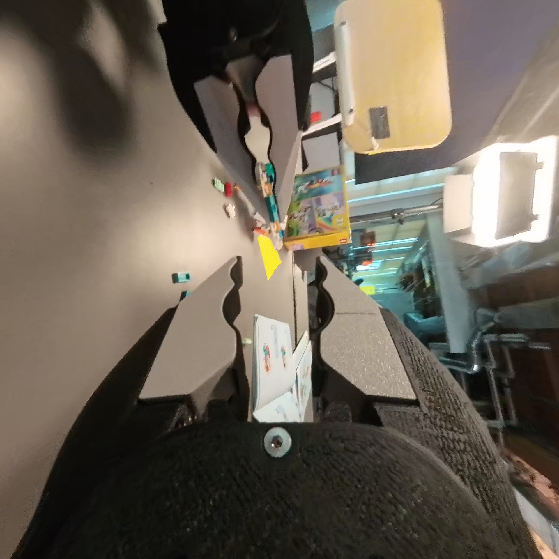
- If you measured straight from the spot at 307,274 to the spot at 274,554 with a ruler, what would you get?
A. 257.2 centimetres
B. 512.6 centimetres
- A
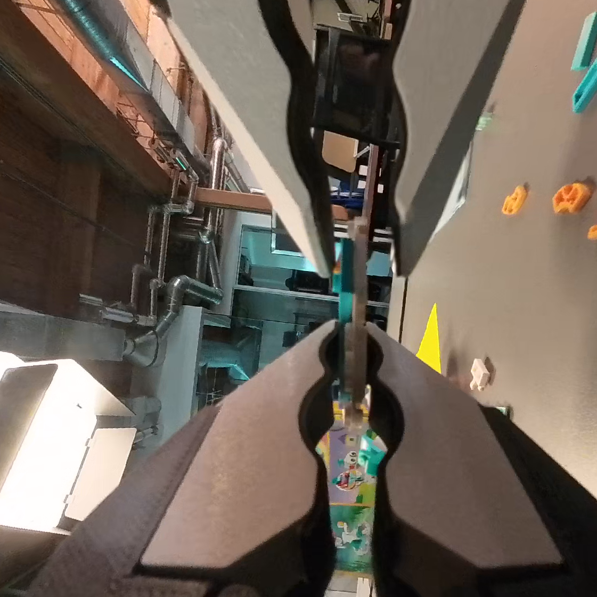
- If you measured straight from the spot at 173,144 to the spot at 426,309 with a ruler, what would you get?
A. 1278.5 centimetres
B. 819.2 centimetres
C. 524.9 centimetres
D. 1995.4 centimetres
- C
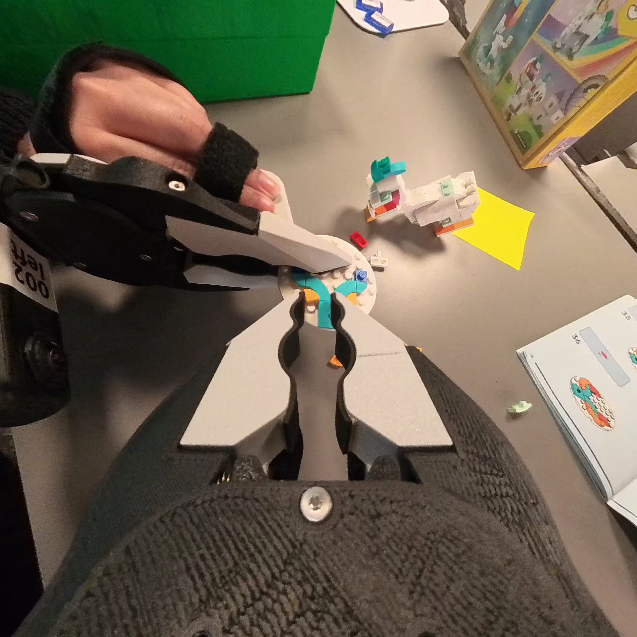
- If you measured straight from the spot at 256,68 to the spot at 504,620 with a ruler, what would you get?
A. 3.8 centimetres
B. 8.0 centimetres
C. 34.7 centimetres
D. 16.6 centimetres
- C
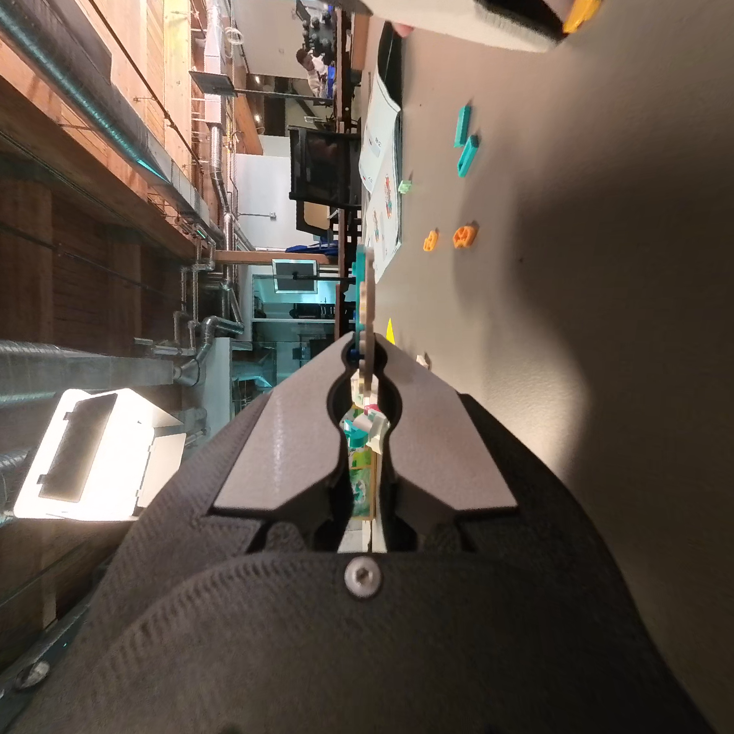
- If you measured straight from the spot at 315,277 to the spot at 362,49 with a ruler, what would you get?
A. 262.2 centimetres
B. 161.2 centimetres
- B
